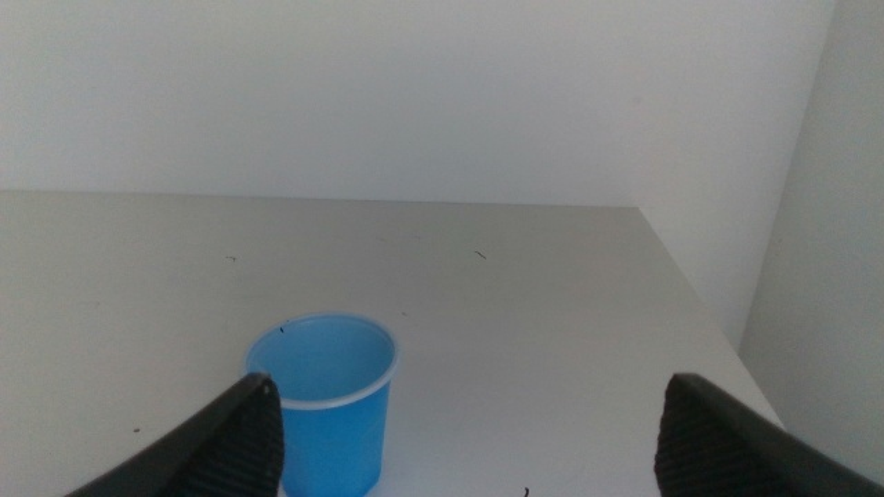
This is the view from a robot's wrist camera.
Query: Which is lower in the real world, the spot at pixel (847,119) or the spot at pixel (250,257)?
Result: The one that's lower is the spot at pixel (250,257).
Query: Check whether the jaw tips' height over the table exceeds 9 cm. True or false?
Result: true
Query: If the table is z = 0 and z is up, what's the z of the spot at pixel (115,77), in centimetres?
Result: Measured up from the table, the spot at pixel (115,77) is at 12 cm.
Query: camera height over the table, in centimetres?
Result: The lens's height over the table is 25 cm.
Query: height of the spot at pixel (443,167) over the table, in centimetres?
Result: Relative to the table, the height of the spot at pixel (443,167) is 4 cm.
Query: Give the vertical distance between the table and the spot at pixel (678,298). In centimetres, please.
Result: Relative to the table, the height of the spot at pixel (678,298) is 0 cm.
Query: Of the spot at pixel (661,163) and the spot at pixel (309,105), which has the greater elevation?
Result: Of the spot at pixel (661,163) and the spot at pixel (309,105), the spot at pixel (309,105) is higher.
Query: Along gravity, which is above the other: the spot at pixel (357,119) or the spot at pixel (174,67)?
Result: Of the spot at pixel (357,119) and the spot at pixel (174,67), the spot at pixel (174,67) is higher.
